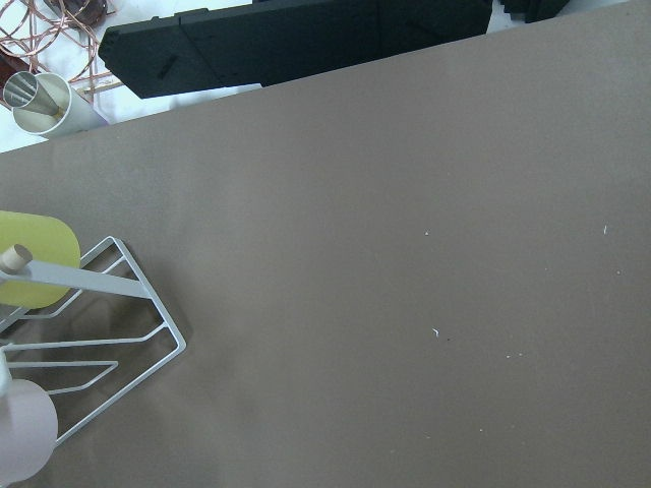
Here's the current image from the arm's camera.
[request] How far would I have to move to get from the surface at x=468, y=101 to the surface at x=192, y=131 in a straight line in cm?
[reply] 27.0 centimeters
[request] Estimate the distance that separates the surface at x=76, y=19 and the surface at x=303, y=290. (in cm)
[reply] 42.8 centimeters
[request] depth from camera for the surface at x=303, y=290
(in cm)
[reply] 43.0 centimeters
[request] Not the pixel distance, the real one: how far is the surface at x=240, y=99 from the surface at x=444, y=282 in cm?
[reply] 26.8 centimeters
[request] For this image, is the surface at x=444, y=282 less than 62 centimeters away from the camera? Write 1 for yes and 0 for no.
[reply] 1
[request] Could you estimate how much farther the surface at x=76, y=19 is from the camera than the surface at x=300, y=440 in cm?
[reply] 14.7 centimeters
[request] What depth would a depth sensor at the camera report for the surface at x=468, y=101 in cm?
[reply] 43.9 centimeters
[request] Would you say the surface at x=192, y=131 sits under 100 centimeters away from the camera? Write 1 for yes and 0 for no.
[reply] 1
